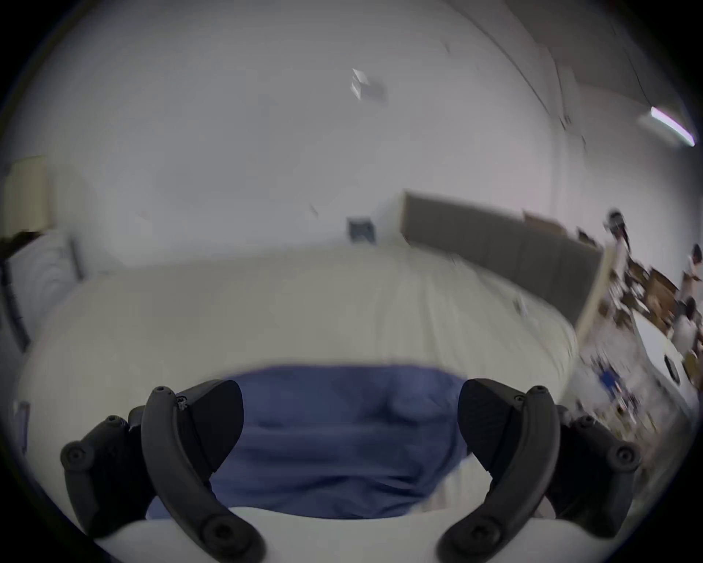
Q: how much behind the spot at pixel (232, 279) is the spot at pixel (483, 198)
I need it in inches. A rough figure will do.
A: 39
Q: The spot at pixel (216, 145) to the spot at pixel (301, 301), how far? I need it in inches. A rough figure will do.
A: 36
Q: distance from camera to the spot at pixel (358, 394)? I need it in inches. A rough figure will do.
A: 13
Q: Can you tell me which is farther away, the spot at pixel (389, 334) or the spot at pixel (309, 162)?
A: spot at pixel (309, 162)
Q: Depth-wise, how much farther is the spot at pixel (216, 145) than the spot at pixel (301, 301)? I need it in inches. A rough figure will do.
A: 6
